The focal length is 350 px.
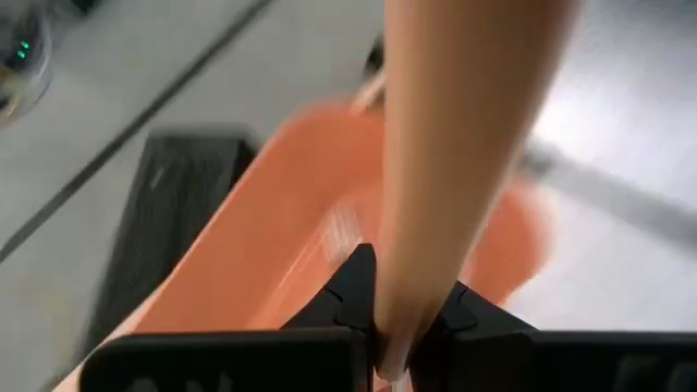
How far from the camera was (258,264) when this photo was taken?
0.303 metres

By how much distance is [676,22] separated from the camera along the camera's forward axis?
36.4 centimetres

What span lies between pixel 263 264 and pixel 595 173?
0.321 metres

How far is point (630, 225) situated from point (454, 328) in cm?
34.0

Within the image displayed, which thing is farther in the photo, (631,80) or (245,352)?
(631,80)

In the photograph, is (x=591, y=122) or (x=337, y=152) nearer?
(x=337, y=152)

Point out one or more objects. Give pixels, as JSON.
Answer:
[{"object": "orange-handled fork", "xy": [457, 142]}]

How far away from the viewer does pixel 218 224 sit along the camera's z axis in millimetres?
256

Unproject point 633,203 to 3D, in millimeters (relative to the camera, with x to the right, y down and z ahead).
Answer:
(255, 3, 315)

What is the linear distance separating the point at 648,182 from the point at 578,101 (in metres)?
0.102

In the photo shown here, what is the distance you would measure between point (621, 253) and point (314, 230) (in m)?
0.273

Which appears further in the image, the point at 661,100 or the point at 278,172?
the point at 661,100

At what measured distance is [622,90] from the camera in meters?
0.354

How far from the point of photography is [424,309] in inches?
2.49

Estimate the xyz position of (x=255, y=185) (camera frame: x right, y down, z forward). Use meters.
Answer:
(-0.074, -0.011, 0.270)

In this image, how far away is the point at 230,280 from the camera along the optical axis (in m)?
0.284

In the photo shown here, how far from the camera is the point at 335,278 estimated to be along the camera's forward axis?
8.1 cm

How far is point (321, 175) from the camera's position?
0.306m
